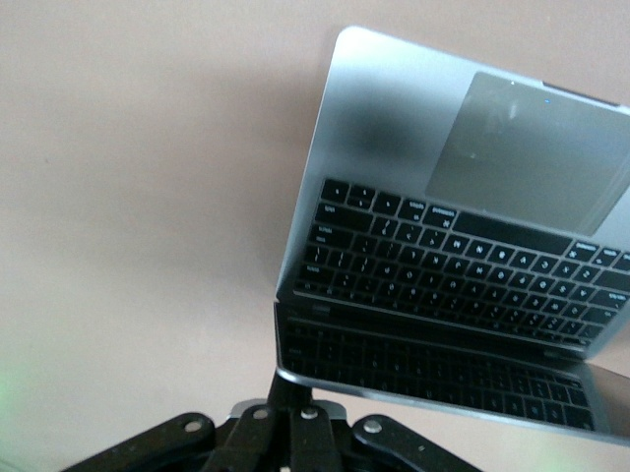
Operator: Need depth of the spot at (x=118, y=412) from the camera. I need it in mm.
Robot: Roughly 418 millimetres.
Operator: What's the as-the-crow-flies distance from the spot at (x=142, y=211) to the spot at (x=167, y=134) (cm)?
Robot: ~6.7 centimetres
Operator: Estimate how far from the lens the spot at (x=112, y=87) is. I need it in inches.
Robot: Somewhere near 9.3 inches.
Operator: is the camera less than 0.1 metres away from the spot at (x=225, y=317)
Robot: no
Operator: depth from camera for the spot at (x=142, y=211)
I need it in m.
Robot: Maybe 0.285 metres.
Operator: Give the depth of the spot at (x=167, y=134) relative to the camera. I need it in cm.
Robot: About 25.3 centimetres from the camera.
